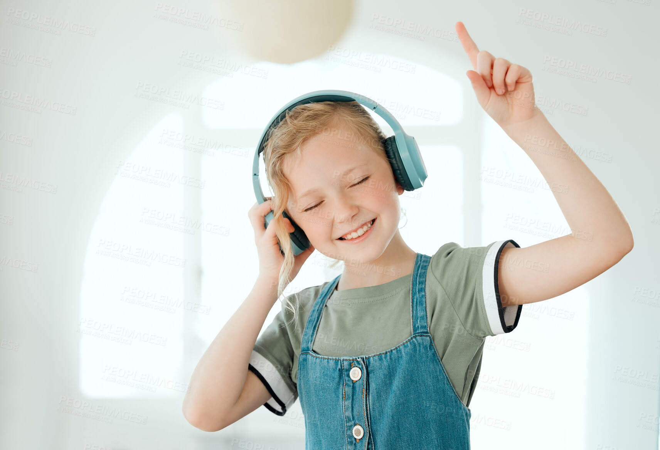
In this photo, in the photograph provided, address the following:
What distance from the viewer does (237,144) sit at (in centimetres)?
196

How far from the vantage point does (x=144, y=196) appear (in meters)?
1.97

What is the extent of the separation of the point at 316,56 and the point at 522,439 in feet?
5.55

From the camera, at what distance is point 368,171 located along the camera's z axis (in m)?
0.86

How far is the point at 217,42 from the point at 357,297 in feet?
4.80

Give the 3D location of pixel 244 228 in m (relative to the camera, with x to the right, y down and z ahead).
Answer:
(-0.35, 0.01, 1.96)

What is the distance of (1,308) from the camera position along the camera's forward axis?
1.96 meters

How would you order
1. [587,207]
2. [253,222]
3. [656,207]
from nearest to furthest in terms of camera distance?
1. [587,207]
2. [253,222]
3. [656,207]

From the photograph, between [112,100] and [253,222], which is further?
[112,100]

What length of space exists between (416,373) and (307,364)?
215 mm

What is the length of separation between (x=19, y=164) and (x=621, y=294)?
2425mm

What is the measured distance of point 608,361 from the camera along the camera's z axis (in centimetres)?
173

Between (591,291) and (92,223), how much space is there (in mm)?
1983

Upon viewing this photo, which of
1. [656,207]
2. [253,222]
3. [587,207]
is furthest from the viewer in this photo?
[656,207]

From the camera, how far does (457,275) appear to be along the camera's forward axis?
2.65 ft

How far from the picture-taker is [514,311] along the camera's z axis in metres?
0.78

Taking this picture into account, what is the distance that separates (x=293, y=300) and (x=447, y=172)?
1.03 meters

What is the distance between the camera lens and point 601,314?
68.4 inches

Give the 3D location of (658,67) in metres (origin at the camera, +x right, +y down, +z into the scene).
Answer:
(1.20, -0.57, 1.72)

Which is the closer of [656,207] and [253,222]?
[253,222]

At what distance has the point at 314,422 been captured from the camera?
34.5 inches

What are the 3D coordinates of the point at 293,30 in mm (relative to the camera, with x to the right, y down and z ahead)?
(-142, -765, 1863)

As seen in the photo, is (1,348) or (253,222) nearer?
(253,222)
